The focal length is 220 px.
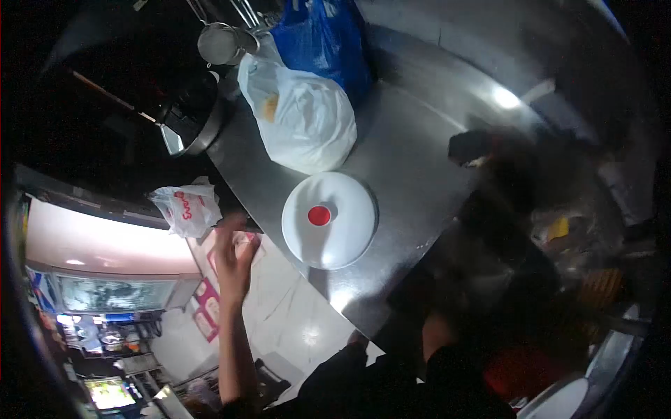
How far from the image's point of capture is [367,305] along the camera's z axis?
0.53 metres

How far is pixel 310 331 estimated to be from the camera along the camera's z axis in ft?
4.38

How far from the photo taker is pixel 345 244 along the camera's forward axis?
1.802 ft

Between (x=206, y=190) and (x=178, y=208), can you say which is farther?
(x=206, y=190)

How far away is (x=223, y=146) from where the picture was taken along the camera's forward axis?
79.9 cm

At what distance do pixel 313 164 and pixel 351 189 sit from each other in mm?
129

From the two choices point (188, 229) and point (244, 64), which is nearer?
point (244, 64)

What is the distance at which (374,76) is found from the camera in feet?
1.84

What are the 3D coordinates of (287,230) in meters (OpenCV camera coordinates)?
(-0.160, 0.075, 0.597)

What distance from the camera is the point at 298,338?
1.36 metres

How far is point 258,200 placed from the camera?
0.69 metres

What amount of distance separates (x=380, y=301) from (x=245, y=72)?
70.6 cm

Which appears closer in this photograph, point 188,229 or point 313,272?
point 313,272

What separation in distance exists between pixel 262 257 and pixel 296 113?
4.701 ft

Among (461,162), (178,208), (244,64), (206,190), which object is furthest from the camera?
(206,190)

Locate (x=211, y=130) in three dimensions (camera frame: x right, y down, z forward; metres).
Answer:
(-0.622, -0.350, 0.831)

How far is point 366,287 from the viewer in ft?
1.75

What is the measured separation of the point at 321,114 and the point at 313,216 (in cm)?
25.3

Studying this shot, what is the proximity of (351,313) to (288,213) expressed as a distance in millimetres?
331

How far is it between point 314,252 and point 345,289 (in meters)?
0.13

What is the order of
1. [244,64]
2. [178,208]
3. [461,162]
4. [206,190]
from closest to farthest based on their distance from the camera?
[244,64] < [461,162] < [178,208] < [206,190]

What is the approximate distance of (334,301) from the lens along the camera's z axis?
1.814ft

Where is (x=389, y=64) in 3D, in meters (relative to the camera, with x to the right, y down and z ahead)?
(0.132, -0.403, 0.515)
